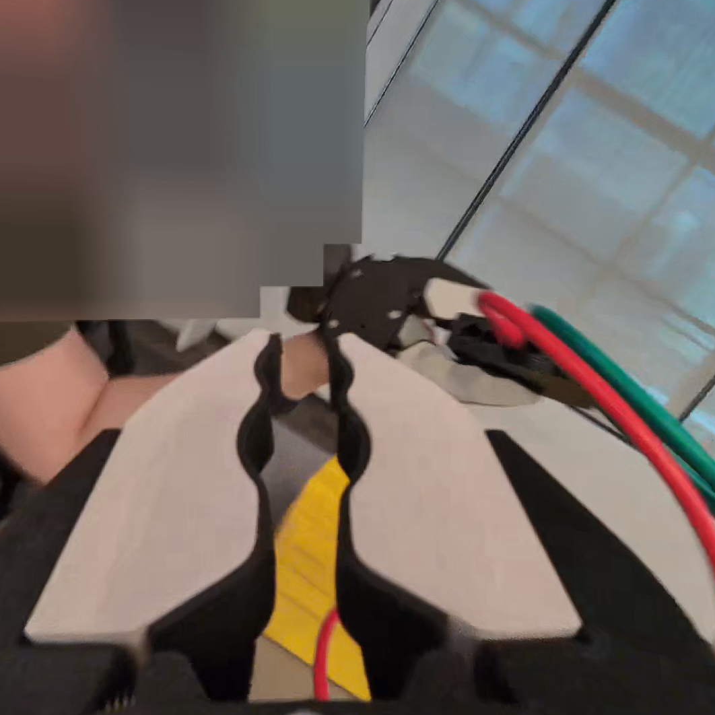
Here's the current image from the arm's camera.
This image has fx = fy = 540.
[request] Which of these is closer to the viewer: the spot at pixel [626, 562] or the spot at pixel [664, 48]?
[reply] The spot at pixel [626, 562].
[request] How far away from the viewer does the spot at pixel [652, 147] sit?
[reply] Roughly 9.3 feet.
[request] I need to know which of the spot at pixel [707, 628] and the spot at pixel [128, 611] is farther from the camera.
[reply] The spot at pixel [707, 628].
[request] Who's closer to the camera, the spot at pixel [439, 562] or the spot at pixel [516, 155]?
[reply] The spot at pixel [439, 562].
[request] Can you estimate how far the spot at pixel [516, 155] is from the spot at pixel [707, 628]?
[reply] Roughly 9.2 feet.
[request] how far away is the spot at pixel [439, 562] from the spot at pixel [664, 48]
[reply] Roughly 11.0 feet.
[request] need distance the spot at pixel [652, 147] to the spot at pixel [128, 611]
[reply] Roughly 10.8 feet.
